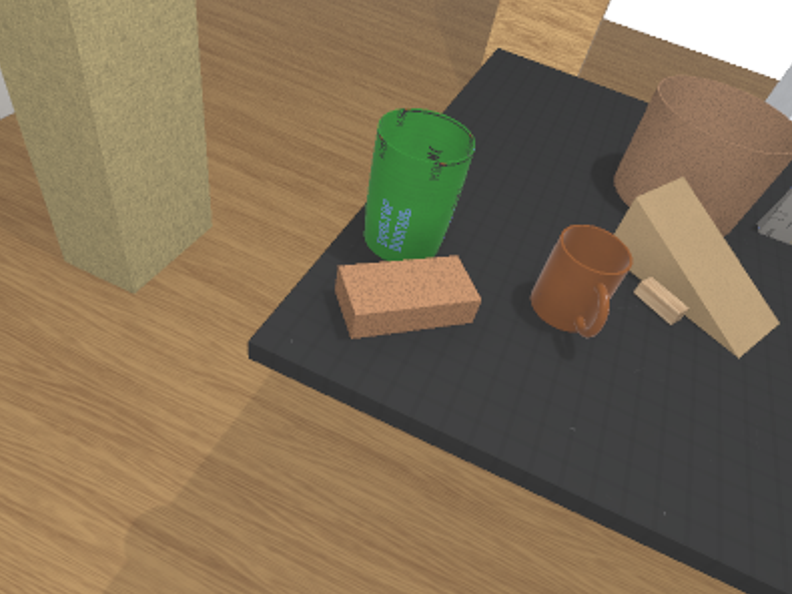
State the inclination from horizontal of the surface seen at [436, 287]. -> 0 degrees
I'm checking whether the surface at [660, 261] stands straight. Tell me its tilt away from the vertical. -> 1 degree
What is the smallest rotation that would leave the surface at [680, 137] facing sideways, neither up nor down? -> 2 degrees
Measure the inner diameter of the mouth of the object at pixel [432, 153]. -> 96 mm
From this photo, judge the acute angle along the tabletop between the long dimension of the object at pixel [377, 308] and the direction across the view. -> 18 degrees
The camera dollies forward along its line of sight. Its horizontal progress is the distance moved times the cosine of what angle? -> 45 degrees
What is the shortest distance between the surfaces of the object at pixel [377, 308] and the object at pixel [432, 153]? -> 24 mm
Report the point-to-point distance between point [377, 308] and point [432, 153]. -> 206 mm
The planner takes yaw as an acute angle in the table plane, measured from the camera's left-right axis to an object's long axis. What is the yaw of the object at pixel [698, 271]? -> 53 degrees
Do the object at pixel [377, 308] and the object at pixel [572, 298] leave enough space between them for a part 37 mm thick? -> yes
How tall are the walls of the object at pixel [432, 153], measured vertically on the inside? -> 134 mm
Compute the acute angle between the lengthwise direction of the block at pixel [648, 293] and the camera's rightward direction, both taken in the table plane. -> 56 degrees
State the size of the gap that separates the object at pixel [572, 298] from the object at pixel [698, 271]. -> 92 mm
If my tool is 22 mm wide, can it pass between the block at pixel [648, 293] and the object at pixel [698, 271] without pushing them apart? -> no
